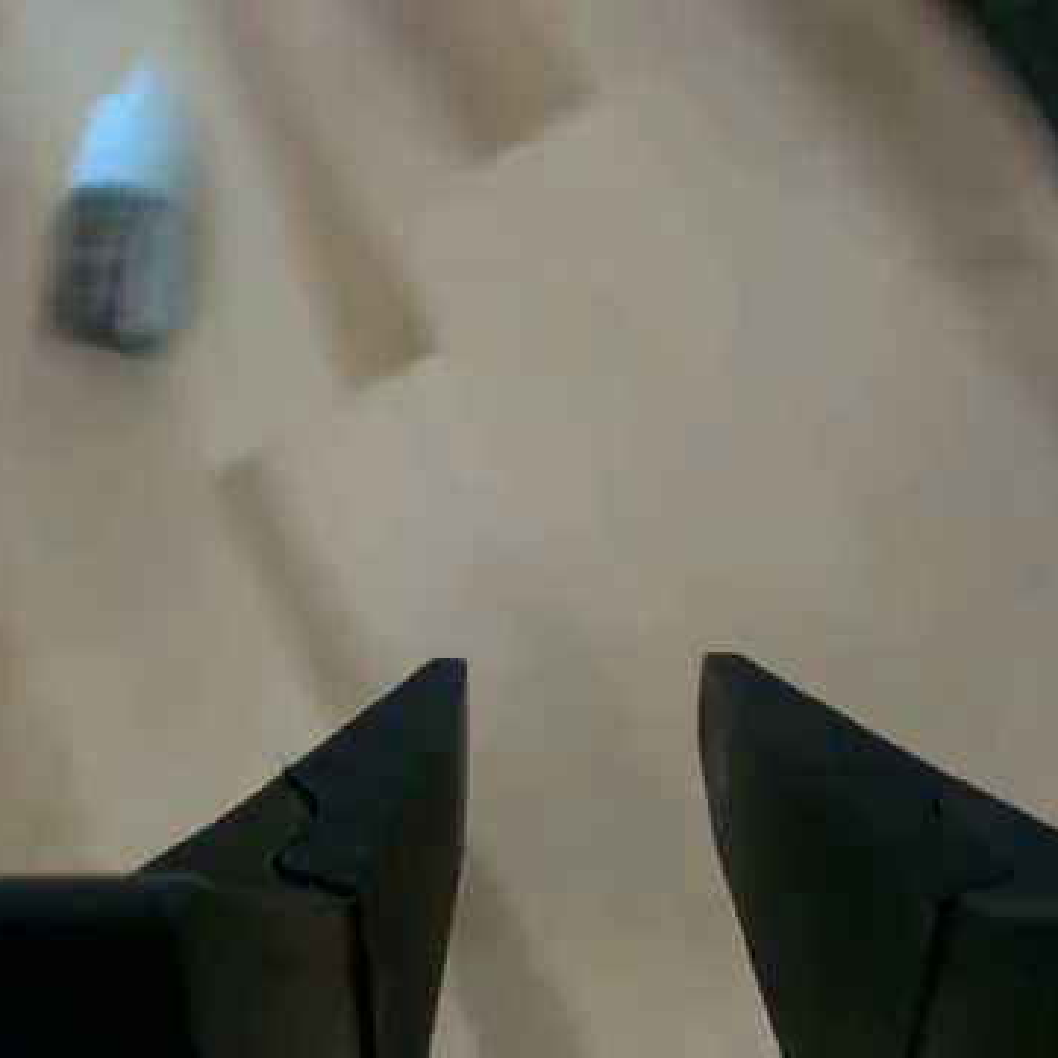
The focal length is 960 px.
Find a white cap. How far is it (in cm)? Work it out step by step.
Location: (133, 151)
Opposite edges: (91, 126), (184, 134)
Size in the image = sqrt((184 - 91)^2 + (134 - 126)^2) = 93 px
Actual size: about 1.5 cm
Depth = focal length * actual size / size in the image = 960 * 1.5 / 93 = 15.5 cm
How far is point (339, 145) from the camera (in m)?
0.166
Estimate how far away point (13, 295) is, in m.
0.172
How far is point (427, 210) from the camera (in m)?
0.162
